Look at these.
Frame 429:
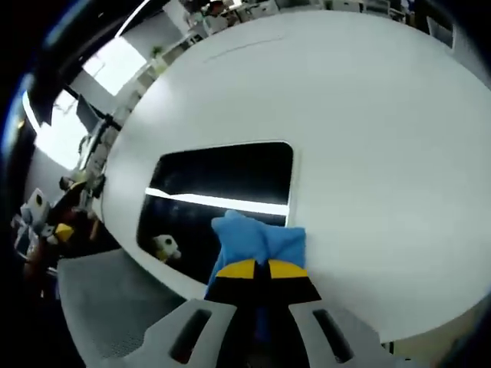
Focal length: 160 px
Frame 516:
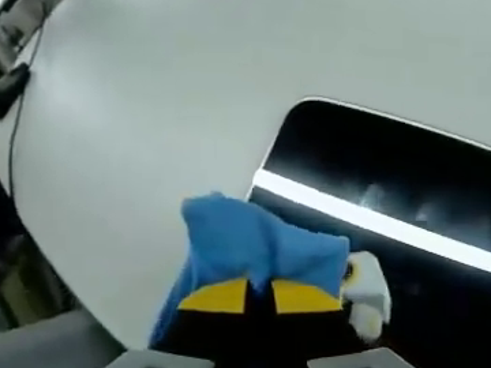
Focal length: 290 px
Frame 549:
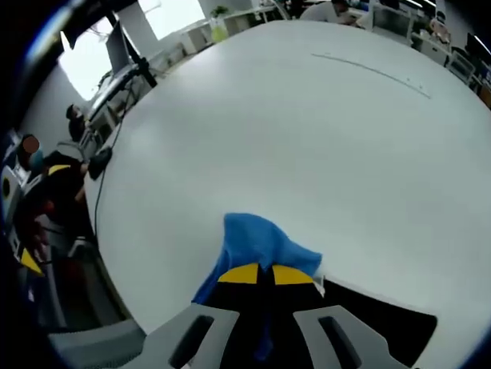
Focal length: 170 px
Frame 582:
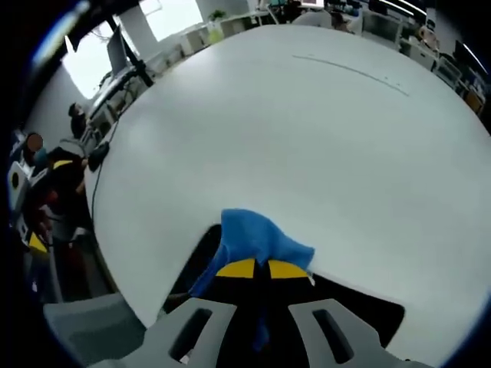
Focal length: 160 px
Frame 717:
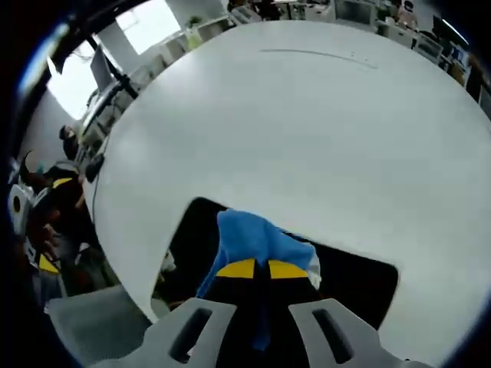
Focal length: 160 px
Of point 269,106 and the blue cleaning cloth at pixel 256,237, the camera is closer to the blue cleaning cloth at pixel 256,237.
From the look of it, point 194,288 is 5.1 inches from the camera.
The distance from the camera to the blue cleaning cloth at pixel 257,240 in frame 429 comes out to 4.5 inches.
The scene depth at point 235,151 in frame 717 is 7.4 inches.
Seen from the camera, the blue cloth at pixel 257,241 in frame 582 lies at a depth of 4.6 inches.
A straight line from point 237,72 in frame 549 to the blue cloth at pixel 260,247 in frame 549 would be 13.8 inches long.
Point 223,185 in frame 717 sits 6.8 inches from the camera.
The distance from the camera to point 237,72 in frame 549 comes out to 12.2 inches.
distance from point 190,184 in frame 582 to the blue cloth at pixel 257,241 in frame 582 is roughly 4.4 inches
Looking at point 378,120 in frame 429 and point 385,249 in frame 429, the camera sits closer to point 385,249 in frame 429.
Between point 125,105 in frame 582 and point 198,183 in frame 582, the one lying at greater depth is point 125,105 in frame 582.
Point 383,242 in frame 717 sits 4.3 inches from the camera.
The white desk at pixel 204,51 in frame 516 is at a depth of 8.1 inches.
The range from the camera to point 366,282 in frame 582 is 4.0 inches.
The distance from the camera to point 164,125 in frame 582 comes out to 10.2 inches.
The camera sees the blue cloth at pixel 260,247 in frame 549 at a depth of 4.5 inches.
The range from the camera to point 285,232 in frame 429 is 4.6 inches.
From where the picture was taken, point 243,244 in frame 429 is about 4.5 inches away.
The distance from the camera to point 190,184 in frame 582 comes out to 7.3 inches.
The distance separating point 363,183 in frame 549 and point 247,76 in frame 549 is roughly 11.3 inches.
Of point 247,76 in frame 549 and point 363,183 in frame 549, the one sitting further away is point 247,76 in frame 549.
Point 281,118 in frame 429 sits 7.2 inches from the camera.
